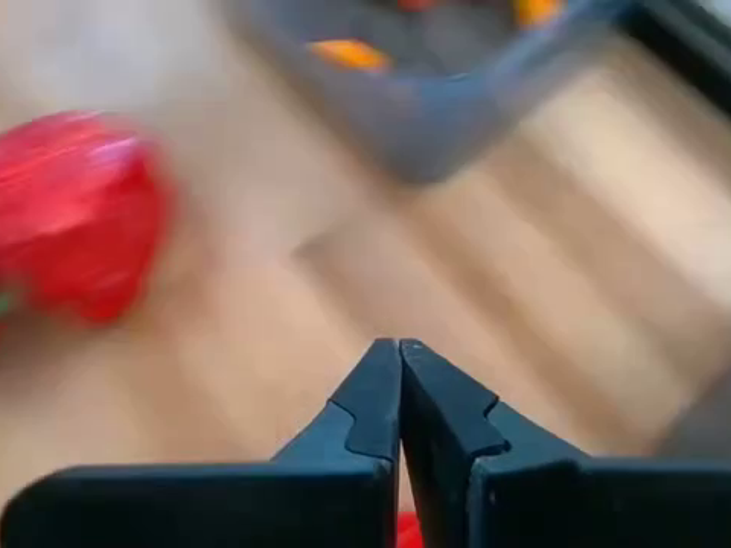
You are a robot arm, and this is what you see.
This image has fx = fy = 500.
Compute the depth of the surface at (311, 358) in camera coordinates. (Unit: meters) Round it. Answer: 0.20
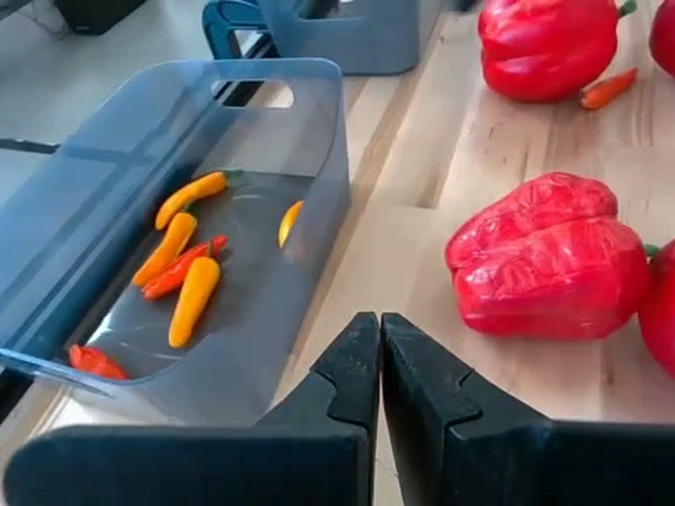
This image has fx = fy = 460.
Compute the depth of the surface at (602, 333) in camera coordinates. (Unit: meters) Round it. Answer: 0.18
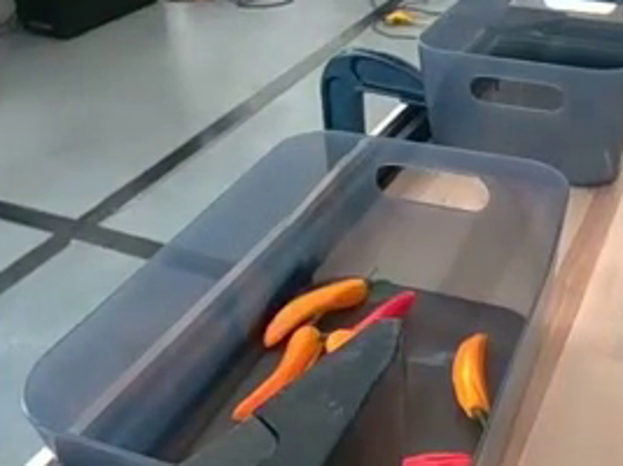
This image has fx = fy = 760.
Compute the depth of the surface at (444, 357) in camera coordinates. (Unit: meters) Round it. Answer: 0.34
